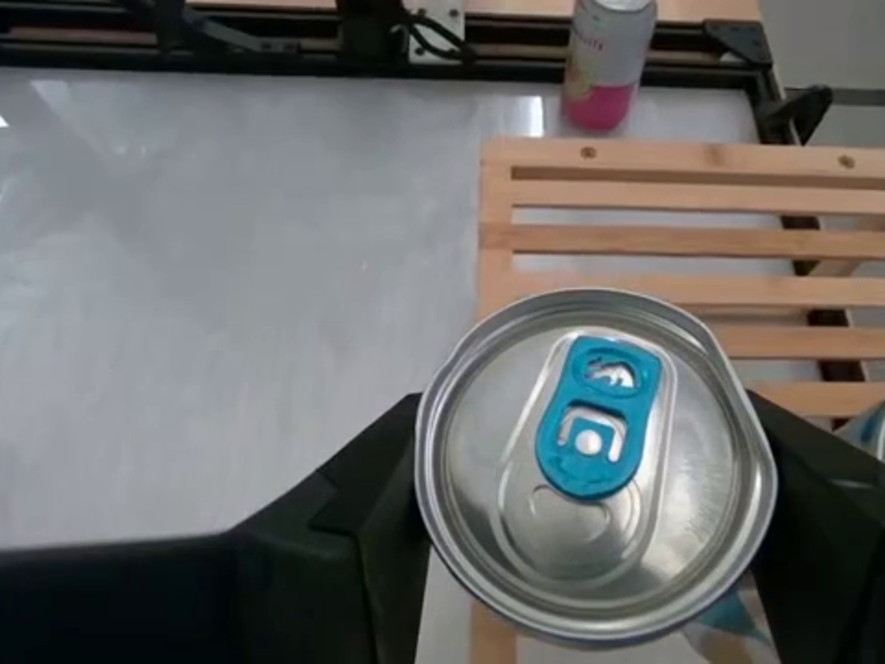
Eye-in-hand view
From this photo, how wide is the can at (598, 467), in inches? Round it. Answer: ~2 in.
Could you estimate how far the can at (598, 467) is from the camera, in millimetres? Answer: ~86 mm.
